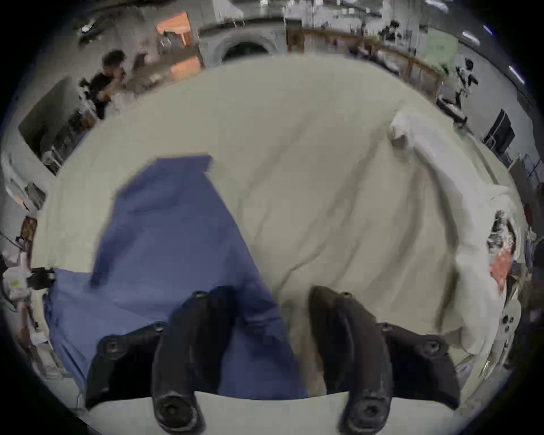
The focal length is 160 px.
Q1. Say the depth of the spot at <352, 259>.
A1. Estimated at 0.100 metres.

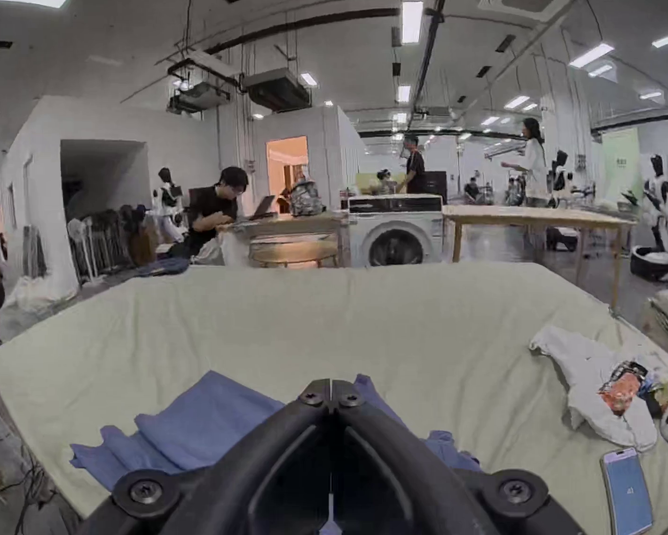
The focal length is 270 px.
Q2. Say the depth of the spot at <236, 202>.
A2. Estimated at 2.032 metres.

